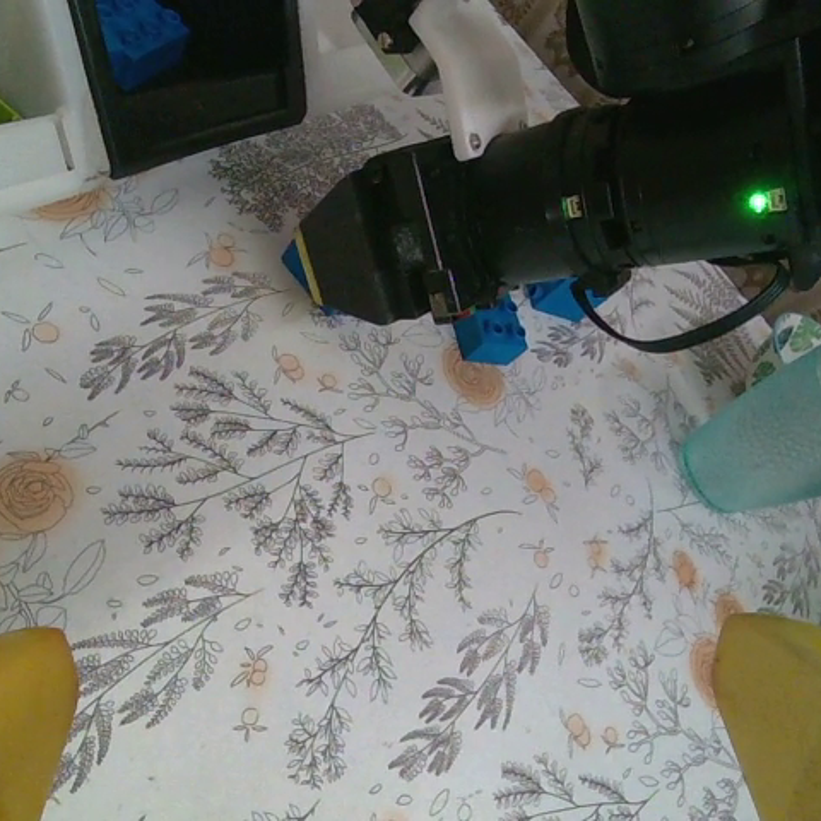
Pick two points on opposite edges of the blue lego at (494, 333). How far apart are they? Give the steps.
Physical span ≈ 3.4 cm
Opposite edges: (458, 346), (520, 325)
Apparent span = sqrt((520 - 458)^2 + (346 - 325)^2) = 65 px
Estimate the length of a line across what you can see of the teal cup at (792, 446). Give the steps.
Physical span ≈ 6.8 cm
Opposite edges: (760, 382), (817, 495)
Apparent span = sqrt((817 - 760)^2 + (495 - 382)^2) = 127 px
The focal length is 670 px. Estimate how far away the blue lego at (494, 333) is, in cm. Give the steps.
Depth = focal length * physical span / apparent span = 670 * 3.4 / 65 = 35.0 cm
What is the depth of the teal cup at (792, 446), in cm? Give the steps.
Depth = focal length * physical span / apparent span = 670 * 6.8 / 127 = 35.9 cm
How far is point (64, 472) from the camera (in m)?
0.231
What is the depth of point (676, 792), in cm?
29.6
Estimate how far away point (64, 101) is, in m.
0.241
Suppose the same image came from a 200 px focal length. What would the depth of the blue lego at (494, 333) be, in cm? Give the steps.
Depth = focal length * physical span / apparent span = 200 * 3.4 / 65 = 10.5 cm
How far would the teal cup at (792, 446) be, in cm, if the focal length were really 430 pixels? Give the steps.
Depth = focal length * physical span / apparent span = 430 * 6.8 / 127 = 23.0 cm
